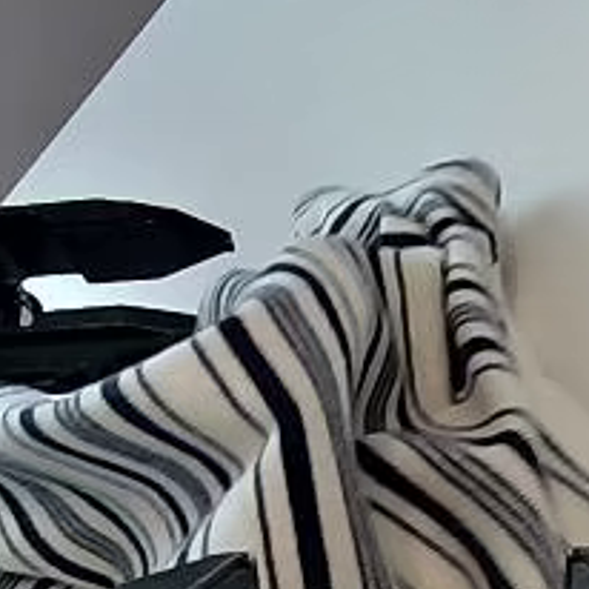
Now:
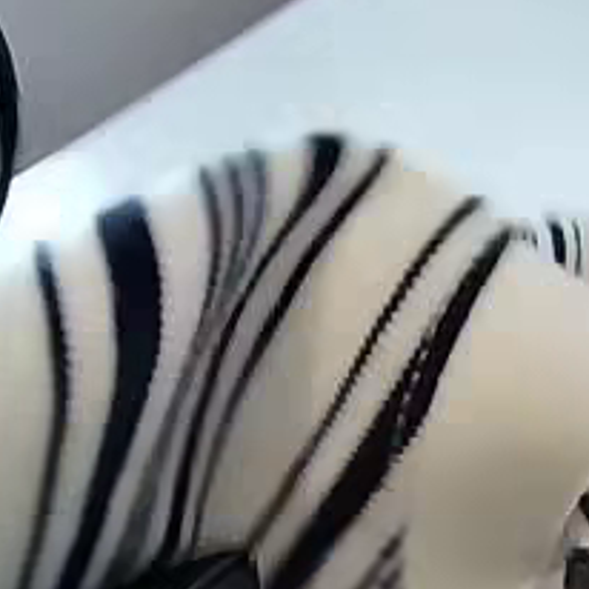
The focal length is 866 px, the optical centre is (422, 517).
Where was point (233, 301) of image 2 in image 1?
moved
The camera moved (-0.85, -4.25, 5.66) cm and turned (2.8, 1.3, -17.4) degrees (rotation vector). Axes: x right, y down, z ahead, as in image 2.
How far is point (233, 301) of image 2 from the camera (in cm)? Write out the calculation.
Same point in image 1: it moved, so can't triangulate
Estimated depth ~ 8.8 cm
